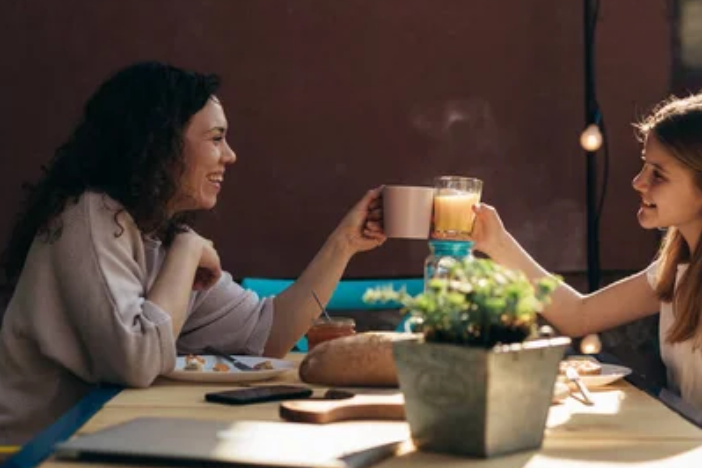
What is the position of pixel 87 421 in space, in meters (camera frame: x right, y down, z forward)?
(-0.38, 0.27, 1.67)

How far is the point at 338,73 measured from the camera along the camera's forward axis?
437cm

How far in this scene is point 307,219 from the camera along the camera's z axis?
434cm

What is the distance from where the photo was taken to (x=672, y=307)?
2.33 m

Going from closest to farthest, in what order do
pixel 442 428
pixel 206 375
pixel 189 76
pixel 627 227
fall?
pixel 442 428, pixel 206 375, pixel 189 76, pixel 627 227

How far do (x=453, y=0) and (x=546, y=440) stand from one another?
121 inches

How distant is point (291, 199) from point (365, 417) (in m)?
2.69

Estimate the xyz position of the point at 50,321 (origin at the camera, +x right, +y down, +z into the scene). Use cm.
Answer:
(-57, 17, 222)

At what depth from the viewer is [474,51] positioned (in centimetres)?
435

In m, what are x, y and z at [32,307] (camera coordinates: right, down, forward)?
(-0.61, 0.14, 2.24)

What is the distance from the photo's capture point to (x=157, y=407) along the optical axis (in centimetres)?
185

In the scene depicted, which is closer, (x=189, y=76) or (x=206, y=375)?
(x=206, y=375)

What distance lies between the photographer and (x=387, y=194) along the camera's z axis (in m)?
2.59

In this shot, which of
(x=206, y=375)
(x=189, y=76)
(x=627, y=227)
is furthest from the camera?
(x=627, y=227)

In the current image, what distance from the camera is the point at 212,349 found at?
272 cm

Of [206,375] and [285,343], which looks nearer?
[206,375]

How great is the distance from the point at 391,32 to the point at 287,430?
3.01 m

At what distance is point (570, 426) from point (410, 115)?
2.84 meters

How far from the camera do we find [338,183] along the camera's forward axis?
4.35 m

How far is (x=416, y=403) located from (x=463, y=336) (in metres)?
0.11

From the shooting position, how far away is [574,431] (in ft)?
5.14

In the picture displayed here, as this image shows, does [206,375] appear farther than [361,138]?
No

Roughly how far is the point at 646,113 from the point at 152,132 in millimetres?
2328
